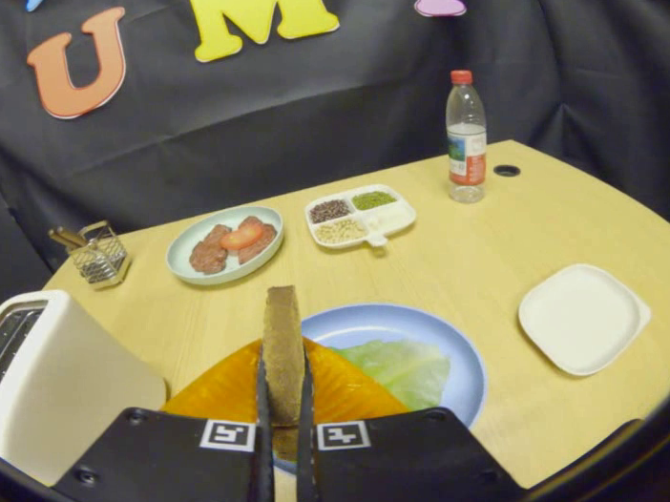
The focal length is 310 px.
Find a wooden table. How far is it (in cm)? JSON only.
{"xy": [533, 219], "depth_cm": 34.8}
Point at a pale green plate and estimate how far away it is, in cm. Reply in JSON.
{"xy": [223, 243], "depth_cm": 47.6}
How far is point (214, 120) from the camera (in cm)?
68.0
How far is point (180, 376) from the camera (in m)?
0.255
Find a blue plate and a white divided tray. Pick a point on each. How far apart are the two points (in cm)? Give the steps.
Blue plate: pixel (440, 335), depth ~ 22.2 cm
White divided tray: pixel (362, 217), depth ~ 46.0 cm
Difference in the image plane ~ 11.3 cm
Depth difference = 46.0 - 22.2 = 23.8 cm
Straight-line distance = sqrt(difference in the image plane**2 + depth difference**2) = sqrt(11.3**2 + 23.8**2) = 26.3 cm
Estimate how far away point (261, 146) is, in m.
0.714
